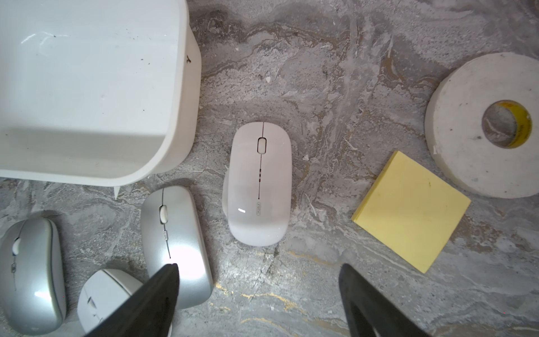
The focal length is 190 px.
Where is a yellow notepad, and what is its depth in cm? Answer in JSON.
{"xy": [410, 211], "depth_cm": 17.4}
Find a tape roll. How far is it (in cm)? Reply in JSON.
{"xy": [459, 132], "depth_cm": 17.3}
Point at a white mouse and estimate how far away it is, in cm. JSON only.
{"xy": [257, 185], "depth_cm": 16.5}
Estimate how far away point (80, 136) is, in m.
0.21
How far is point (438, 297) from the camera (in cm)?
17.7
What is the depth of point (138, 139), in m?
0.20
